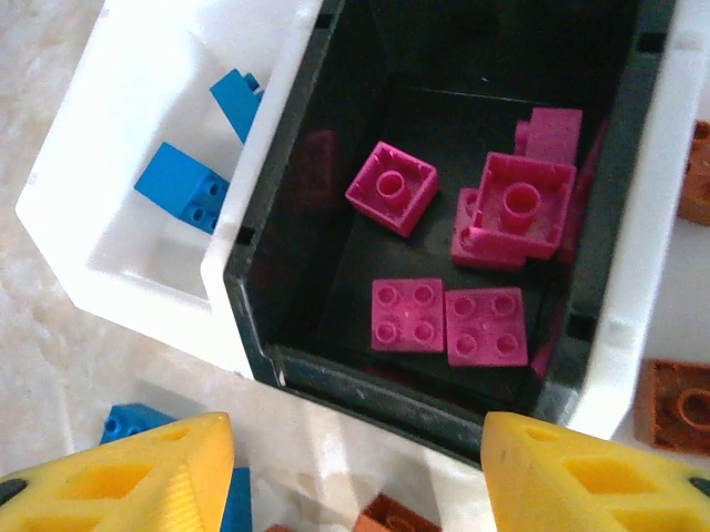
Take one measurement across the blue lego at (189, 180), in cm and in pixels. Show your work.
True size ≈ 3.1 cm
Edges: (171, 213), (200, 163)
Size in pixels = √((200 - 171)² + (213 - 163)²) = 58 px
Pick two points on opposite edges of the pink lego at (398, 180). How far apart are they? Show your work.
True size ≈ 3.3 cm
Edges: (374, 218), (413, 158)
Size in pixels = √((413 - 374)² + (218 - 158)²) = 72 px
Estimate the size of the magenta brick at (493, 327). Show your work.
True size ≈ 3.0 cm
Edges: (447, 329), (524, 326)
Size in pixels = √((524 - 447)² + (329 - 326)²) = 77 px
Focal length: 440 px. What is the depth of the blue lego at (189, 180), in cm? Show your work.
Distance = focal length · true size / size in pixels = 440 · 3.1 / 58 = 23.5 cm
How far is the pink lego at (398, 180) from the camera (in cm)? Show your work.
Distance = focal length · true size / size in pixels = 440 · 3.3 / 72 = 20.2 cm
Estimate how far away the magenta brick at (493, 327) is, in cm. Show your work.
Distance = focal length · true size / size in pixels = 440 · 3.0 / 77 = 17.1 cm
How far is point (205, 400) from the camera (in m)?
0.24
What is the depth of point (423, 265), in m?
0.21
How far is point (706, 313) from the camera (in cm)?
17.5
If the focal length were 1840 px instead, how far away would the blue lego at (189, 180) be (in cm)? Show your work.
Distance = focal length · true size / size in pixels = 1840 · 3.1 / 58 = 98.3 cm
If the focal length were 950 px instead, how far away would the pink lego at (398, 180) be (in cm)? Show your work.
Distance = focal length · true size / size in pixels = 950 · 3.3 / 72 = 43.5 cm
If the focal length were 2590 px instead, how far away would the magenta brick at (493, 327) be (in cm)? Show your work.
Distance = focal length · true size / size in pixels = 2590 · 3.0 / 77 = 100.9 cm
